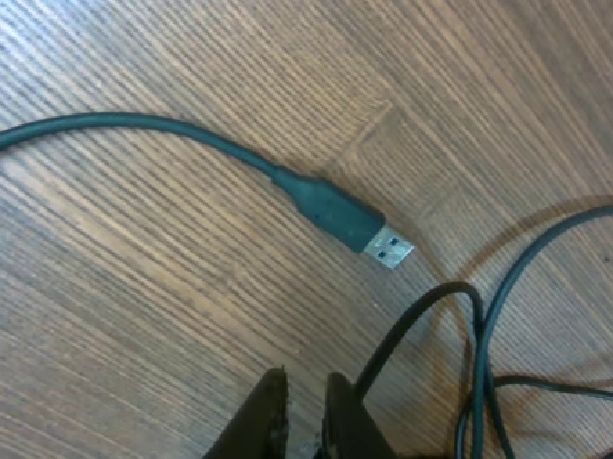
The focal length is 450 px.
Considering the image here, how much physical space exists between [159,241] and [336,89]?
73 millimetres

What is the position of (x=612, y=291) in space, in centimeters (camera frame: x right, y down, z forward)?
(13.1, 2.6, 18.9)

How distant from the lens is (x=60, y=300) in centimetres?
13.8

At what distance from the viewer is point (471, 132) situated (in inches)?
6.11

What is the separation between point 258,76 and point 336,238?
0.06 metres

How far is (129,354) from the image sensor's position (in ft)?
0.48

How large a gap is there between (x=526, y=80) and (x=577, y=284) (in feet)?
0.29

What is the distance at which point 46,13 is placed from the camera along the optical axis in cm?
11.9

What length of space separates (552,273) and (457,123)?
0.251ft

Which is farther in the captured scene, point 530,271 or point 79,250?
point 530,271

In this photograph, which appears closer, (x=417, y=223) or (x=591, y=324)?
(x=417, y=223)

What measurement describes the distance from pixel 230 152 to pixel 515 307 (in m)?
0.13

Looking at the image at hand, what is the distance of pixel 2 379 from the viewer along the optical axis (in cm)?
13.9

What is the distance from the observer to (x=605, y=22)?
6.16 inches

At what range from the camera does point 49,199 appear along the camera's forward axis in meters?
0.13

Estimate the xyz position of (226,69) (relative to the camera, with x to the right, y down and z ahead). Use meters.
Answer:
(-0.023, -0.047, 0.132)

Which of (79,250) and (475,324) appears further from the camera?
(475,324)

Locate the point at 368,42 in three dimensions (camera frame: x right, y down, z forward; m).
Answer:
(0.019, -0.058, 0.140)

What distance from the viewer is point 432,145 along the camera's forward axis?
0.503 feet

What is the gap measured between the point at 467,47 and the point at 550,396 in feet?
0.50

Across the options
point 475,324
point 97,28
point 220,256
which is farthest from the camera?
point 475,324

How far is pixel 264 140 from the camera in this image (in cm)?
14.0

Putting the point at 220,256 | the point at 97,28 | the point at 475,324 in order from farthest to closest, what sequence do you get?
the point at 475,324, the point at 220,256, the point at 97,28
